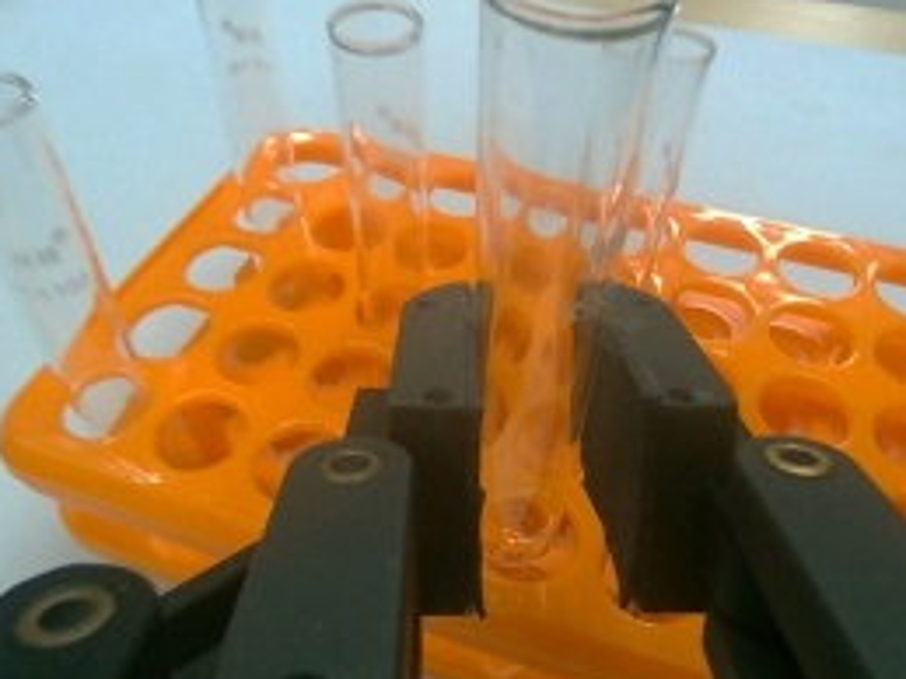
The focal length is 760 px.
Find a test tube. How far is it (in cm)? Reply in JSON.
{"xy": [61, 278], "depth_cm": 12.5}
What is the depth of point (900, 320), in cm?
16.9
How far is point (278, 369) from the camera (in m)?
0.16
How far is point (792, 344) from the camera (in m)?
0.17
